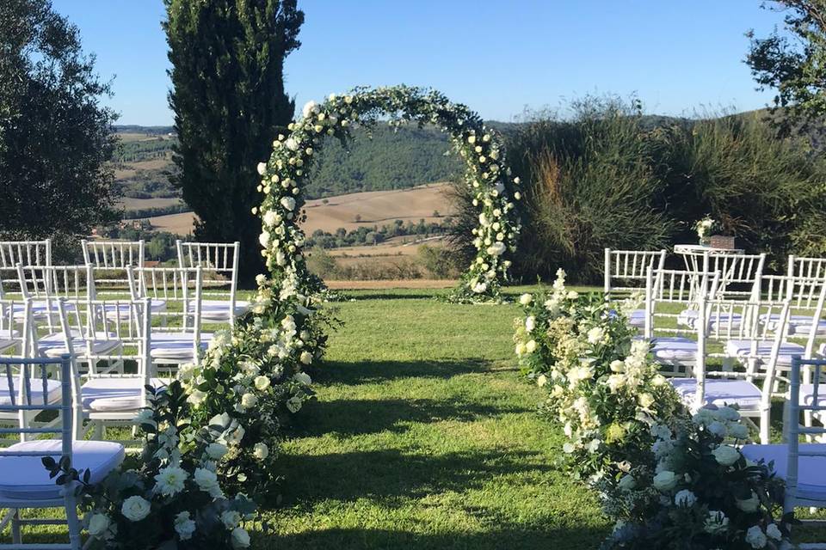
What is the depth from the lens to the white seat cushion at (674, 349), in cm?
434.8
